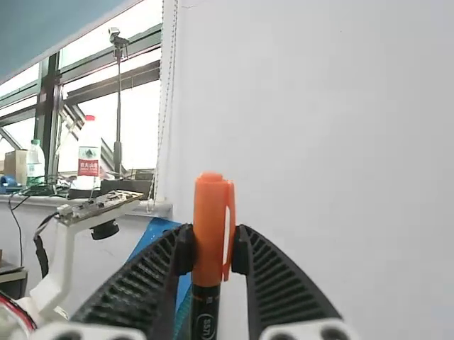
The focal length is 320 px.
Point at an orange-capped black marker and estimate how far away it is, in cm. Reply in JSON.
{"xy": [215, 193], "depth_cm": 11.8}
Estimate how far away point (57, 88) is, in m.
1.495
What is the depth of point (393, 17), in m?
0.478
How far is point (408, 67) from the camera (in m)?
0.457
